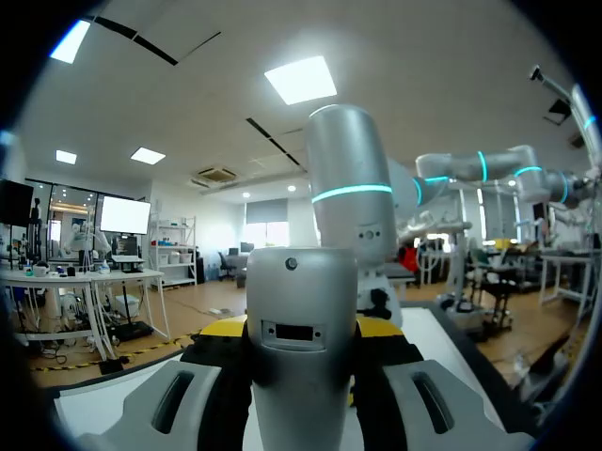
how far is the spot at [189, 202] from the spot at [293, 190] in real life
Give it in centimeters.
286.2
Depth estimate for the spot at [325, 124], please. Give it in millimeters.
199
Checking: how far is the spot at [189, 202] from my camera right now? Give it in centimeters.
465.8
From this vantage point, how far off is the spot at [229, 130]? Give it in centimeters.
243.4
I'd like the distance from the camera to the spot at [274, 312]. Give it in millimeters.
73
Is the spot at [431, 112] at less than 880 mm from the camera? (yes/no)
No
